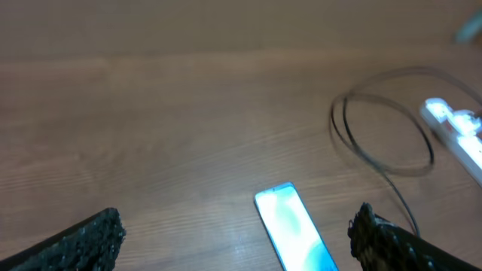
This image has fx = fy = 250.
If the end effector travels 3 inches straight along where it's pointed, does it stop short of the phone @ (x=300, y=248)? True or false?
True.
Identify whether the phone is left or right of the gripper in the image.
Right.
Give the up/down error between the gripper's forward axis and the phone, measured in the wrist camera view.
Down 9.5 inches.
